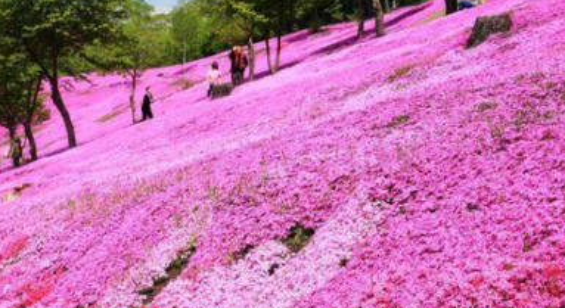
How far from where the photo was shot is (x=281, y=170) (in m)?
14.5

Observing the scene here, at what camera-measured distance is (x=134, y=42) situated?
55569 mm

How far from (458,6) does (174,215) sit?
3241 cm

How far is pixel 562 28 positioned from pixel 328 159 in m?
9.96

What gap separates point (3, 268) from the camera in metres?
15.6

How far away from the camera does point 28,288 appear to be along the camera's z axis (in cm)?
1362

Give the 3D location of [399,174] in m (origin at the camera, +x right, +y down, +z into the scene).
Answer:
(2.33, 0.41, 11.93)

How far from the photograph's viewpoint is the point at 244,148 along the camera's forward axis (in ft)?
60.7

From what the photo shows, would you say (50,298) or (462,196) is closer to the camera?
(462,196)

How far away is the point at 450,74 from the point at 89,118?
215ft

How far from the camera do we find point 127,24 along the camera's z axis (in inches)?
2383

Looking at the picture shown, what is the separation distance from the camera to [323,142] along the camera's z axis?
15.7 meters

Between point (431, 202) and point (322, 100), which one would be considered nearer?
point (431, 202)

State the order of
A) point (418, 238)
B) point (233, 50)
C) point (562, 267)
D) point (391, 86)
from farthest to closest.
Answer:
point (233, 50) → point (391, 86) → point (418, 238) → point (562, 267)

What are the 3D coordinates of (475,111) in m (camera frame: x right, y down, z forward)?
(4.45, -1.00, 13.79)

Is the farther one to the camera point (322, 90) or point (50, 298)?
point (322, 90)

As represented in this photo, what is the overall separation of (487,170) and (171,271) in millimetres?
6508

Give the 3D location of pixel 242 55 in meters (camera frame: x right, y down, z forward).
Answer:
(-3.16, -7.78, 45.08)

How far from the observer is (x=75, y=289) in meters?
12.5

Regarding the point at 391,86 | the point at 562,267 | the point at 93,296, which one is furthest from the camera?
the point at 391,86

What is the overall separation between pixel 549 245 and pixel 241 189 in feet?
25.3

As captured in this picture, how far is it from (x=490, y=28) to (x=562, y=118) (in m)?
12.1

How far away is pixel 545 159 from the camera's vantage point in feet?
33.7
